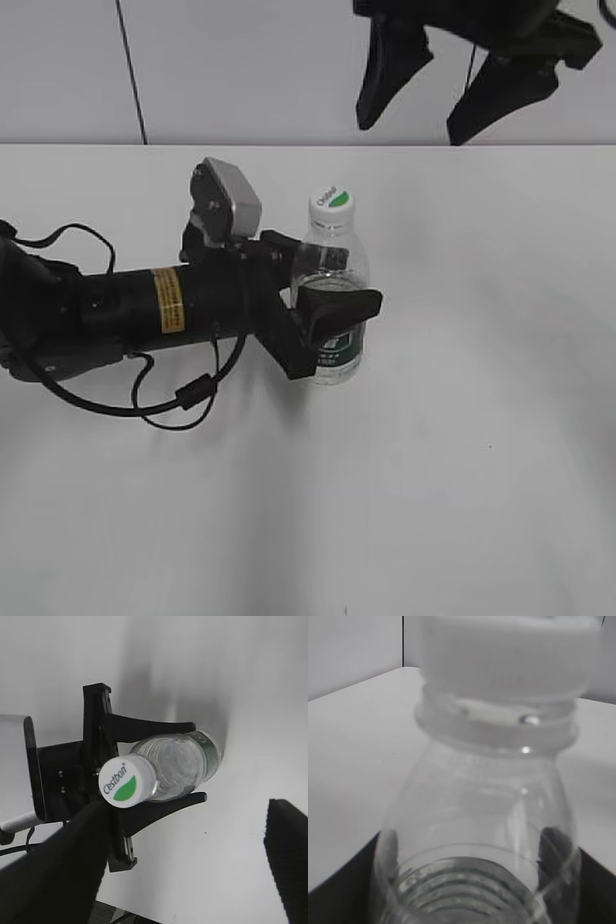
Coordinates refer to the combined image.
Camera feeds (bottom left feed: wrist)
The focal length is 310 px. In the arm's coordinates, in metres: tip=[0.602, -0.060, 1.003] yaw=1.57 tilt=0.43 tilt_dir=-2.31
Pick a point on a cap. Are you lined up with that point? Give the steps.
Cap: at (126, 781)
Going straight down, the gripper lands at: (253, 752)
Error right in the picture ≈ -0.057 m
Error up in the picture ≈ 0.002 m
Picture right, in the arm's axes = (cos(yaw), sin(yaw)) = (cos(1.57), sin(1.57)) = (0.001, 1.000)
Picture up, in the arm's axes = (-sin(yaw), cos(yaw)) = (-1.000, 0.001)
Move = error right × picture right + error up × picture up = -0.057 × (0.001, 1.000) + 0.002 × (-1.000, 0.001) = (-0.002, -0.057) m
Goal = tip + move = (0.602, -0.060) + (-0.002, -0.057) = (0.600, -0.117) m
Distance to move = √((-0.002)² + (-0.057)²) = 0.057 m
Lined up (within 0.02 m)? 0.057 ≥ 0.02, so no
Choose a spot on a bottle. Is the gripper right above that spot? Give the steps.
Bottle: at (177, 767)
Going straight down, the gripper lands at: (253, 752)
Error right in the picture ≈ -0.045 m
Error up in the picture ≈ 0.002 m
Picture right, in the arm's axes = (cos(yaw), sin(yaw)) = (cos(1.57), sin(1.57)) = (0.001, 1.000)
Picture up, in the arm's axes = (-sin(yaw), cos(yaw)) = (-1.000, 0.001)
Move = error right × picture right + error up × picture up = -0.045 × (0.001, 1.000) + 0.002 × (-1.000, 0.001) = (-0.002, -0.045) m
Goal = tip + move = (0.602, -0.060) + (-0.002, -0.045) = (0.600, -0.105) m
Distance to move = √((-0.002)² + (-0.045)²) = 0.045 m
Lined up (within 0.02 m)? 0.045 ≥ 0.02, so no
